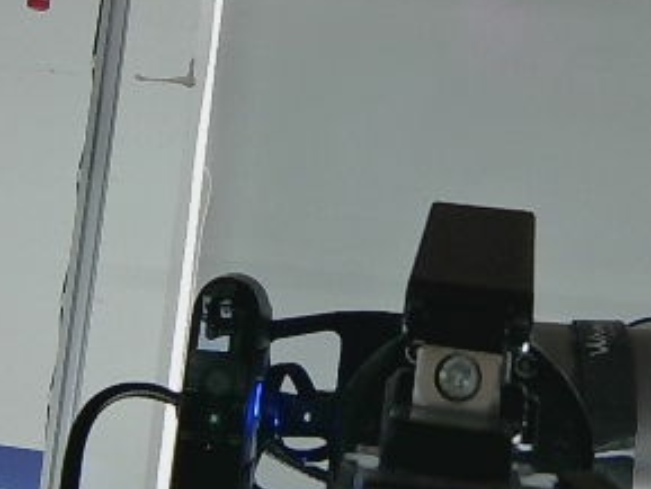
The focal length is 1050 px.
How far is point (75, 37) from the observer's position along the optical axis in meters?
2.584

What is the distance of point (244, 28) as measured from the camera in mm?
2614

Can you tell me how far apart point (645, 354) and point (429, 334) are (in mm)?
209

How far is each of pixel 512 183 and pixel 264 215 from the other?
2.007ft

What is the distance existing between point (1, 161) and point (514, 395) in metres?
2.542

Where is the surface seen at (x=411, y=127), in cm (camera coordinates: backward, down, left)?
(-254.7, -28.7, -21.0)

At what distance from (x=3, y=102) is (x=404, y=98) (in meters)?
0.987

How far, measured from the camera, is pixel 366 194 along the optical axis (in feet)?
8.405

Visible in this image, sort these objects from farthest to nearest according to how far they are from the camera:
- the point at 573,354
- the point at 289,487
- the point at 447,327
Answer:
the point at 289,487 → the point at 573,354 → the point at 447,327

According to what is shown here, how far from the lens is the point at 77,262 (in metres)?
1.407

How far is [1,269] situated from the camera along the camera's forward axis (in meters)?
2.602

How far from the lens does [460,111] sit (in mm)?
2530

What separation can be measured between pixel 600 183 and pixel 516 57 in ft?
1.202

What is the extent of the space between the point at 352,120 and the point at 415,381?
238.0 cm

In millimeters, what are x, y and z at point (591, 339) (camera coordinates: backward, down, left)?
(-429, 39, -109)

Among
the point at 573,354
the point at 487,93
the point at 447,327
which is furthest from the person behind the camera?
the point at 487,93

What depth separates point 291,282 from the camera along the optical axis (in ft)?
8.489

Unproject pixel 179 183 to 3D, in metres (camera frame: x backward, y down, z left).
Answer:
(-2.618, -0.152, 0.362)

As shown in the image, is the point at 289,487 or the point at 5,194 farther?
the point at 5,194

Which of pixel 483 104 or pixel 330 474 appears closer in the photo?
pixel 330 474

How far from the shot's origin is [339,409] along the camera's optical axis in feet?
1.046

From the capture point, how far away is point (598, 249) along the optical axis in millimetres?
2479

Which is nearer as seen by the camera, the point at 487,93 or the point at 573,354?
the point at 573,354
